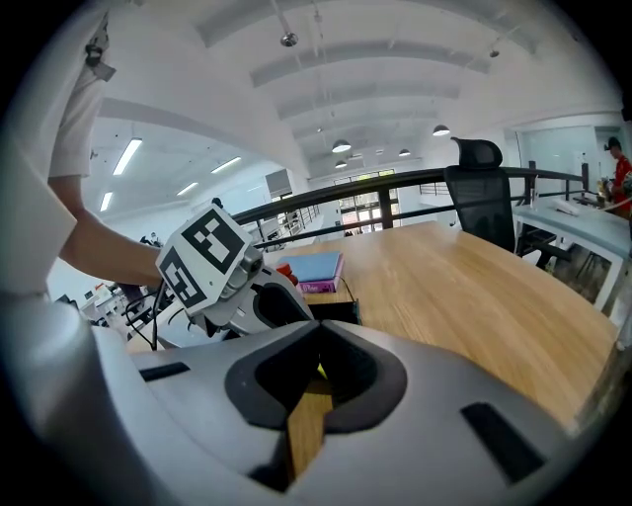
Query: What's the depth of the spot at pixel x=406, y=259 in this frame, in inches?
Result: 15.7 inches
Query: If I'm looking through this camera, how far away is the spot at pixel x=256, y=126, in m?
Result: 2.324 meters
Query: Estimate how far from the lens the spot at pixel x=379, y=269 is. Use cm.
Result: 39.1 centimeters
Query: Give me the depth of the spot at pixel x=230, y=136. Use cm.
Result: 167.0 centimeters
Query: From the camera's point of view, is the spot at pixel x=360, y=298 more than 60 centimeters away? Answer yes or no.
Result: No
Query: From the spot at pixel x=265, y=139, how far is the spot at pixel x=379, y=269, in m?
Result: 3.623 meters
